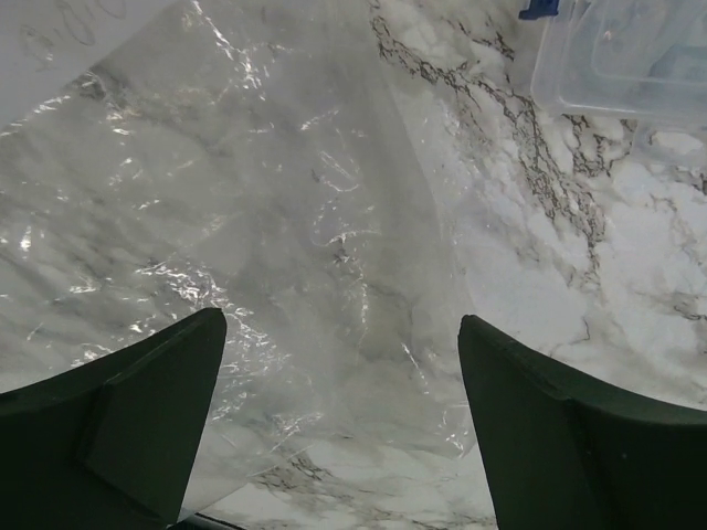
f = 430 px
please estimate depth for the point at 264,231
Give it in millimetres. Along the camera's viewing axis, the point at 264,231 is 207 mm out.
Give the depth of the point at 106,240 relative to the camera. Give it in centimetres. From the lens, the point at 106,240 is about 20.3 cm away.
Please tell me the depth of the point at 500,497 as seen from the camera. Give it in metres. The point at 500,497 lies at roughly 0.103 m from the camera.
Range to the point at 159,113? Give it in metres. From the lens, the point at 159,113 is about 0.180 m away.
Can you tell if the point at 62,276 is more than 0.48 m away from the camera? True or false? false
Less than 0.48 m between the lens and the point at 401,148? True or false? true
